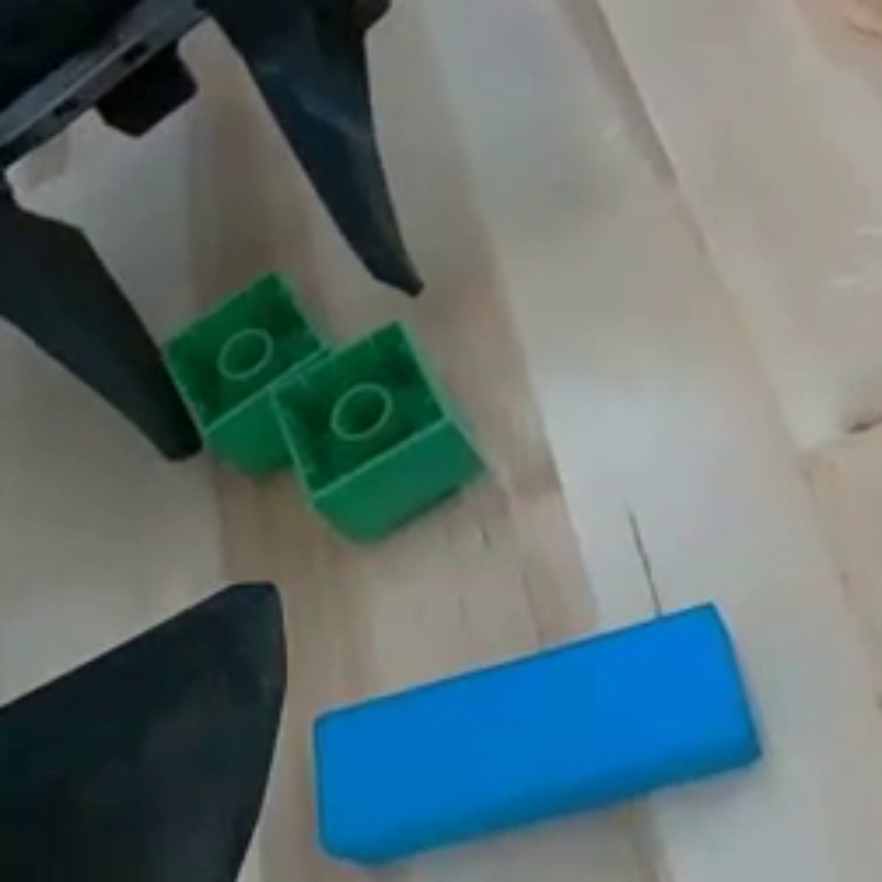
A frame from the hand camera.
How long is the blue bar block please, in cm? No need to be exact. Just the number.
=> 7
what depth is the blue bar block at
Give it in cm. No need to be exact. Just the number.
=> 19
